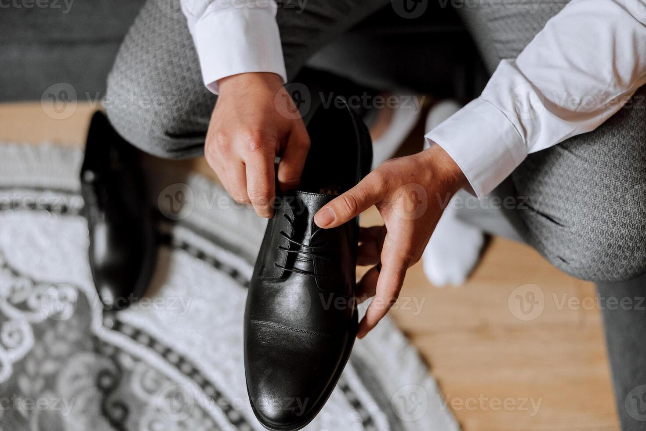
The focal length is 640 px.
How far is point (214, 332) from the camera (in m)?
0.90
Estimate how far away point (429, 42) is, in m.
0.93
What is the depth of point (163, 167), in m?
1.00
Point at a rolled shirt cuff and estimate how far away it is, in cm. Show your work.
Position in the image: (481, 144)
Edge pixels: (454, 114), (508, 175)
Size in pixels = √((508 − 454)² + (175 − 114)²) = 81 px
Physical size ≈ 8.0 cm
Depth = focal length × physical size / size in pixels = 640 × 8.0 / 81 = 63.2 cm
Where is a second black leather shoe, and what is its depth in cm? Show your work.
Position in the image: (115, 216)
Edge pixels: (102, 114), (127, 305)
Size in pixels = √((127 − 102)² + (305 − 114)²) = 193 px
Physical size ≈ 27.2 cm
Depth = focal length × physical size / size in pixels = 640 × 27.2 / 193 = 90.2 cm
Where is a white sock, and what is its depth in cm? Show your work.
Position in the image: (450, 229)
Edge pixels: (442, 101), (455, 285)
Size in pixels = √((455 − 442)² + (285 − 101)²) = 184 px
Physical size ≈ 26.7 cm
Depth = focal length × physical size / size in pixels = 640 × 26.7 / 184 = 92.9 cm
